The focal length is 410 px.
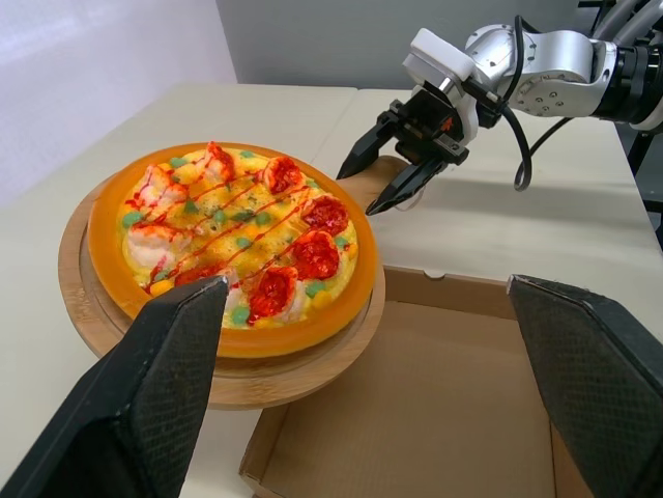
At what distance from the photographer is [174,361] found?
0.227 ft

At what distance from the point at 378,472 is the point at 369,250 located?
138 millimetres

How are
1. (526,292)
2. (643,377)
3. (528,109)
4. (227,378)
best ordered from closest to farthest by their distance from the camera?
(643,377) < (526,292) < (227,378) < (528,109)

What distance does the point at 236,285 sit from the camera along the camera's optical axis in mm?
207

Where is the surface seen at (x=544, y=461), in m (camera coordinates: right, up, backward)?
(0.128, -0.128, -0.247)

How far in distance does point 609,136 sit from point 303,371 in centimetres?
53.2

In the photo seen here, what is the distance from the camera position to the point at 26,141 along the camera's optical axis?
0.606 metres

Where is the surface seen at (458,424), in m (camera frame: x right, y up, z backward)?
(0.083, -0.115, -0.269)

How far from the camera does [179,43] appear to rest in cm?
82.4

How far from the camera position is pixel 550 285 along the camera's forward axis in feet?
0.277

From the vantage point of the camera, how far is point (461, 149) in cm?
31.6

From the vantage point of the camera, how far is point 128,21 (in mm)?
721

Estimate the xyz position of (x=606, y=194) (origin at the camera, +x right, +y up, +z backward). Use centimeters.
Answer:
(29.9, 6.1, -44.6)

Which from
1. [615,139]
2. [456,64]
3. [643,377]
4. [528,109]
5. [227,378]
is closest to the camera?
[643,377]

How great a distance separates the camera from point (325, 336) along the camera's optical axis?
0.204 metres

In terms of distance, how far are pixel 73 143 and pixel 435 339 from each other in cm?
66.4

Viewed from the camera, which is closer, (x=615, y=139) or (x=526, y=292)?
(x=526, y=292)

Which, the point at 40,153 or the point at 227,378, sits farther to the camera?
the point at 40,153

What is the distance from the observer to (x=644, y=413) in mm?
60

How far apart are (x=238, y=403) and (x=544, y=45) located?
1.122 ft

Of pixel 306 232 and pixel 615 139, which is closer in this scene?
pixel 306 232

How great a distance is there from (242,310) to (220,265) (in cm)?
2.8

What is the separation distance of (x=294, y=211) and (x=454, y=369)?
16.4cm
